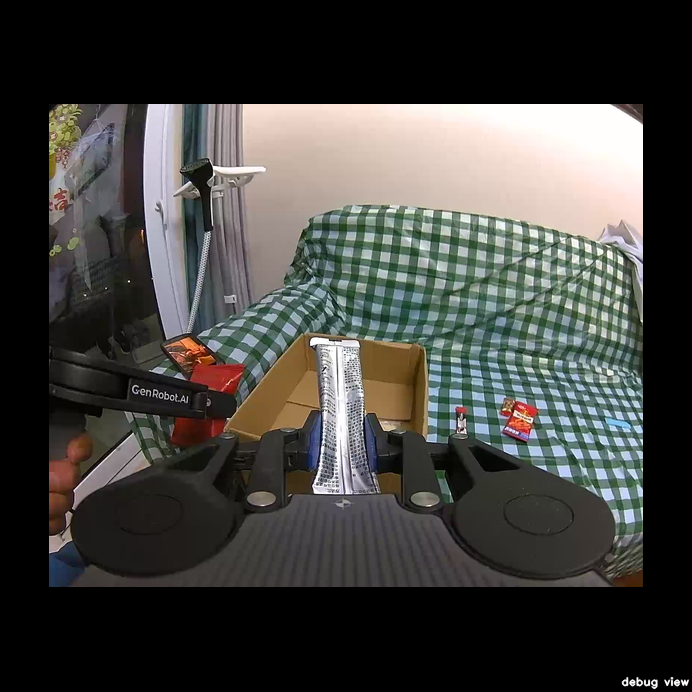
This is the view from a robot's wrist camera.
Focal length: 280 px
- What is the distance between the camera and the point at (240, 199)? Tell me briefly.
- 40.1 in.
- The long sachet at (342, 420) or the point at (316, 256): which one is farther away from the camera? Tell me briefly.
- The point at (316, 256) is further away.
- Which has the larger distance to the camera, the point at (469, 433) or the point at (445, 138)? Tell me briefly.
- The point at (445, 138), I'd say.
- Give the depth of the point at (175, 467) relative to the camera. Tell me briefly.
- Close to 2.7 in.
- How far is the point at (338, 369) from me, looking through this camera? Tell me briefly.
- It's roughly 5.8 in from the lens.
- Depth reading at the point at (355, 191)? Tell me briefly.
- The depth is 36.1 in.
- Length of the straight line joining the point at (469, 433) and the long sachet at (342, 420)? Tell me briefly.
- ~19.1 in
